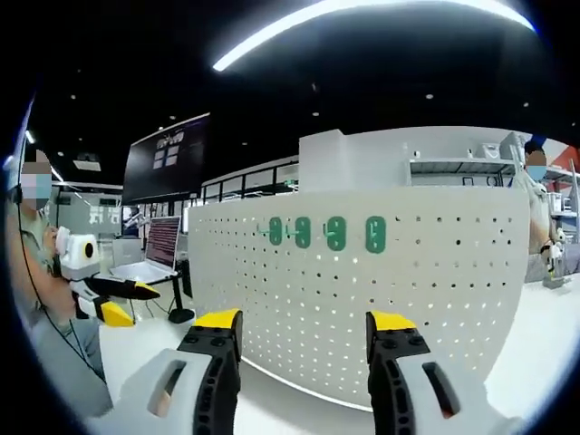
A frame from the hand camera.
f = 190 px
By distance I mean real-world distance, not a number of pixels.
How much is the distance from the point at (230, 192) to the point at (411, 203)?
Roughly 521.7 cm in a straight line.

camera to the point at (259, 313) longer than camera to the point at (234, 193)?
No.

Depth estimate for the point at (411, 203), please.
The camera is 19.6 cm from the point at (411, 203).

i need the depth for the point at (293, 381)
It's roughly 28.3 cm from the lens.

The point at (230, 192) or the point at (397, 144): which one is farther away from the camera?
the point at (230, 192)

